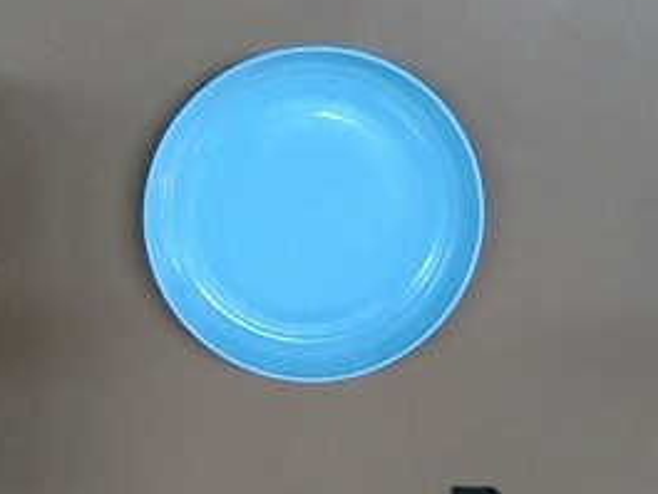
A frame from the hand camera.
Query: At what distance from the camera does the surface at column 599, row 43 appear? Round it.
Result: The depth of the surface at column 599, row 43 is 59 centimetres.
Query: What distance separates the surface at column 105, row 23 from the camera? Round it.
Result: By my estimate, the surface at column 105, row 23 is 54 centimetres from the camera.
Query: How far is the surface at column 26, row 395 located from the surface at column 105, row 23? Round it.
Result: Straight-line distance, the surface at column 26, row 395 to the surface at column 105, row 23: 23 centimetres.
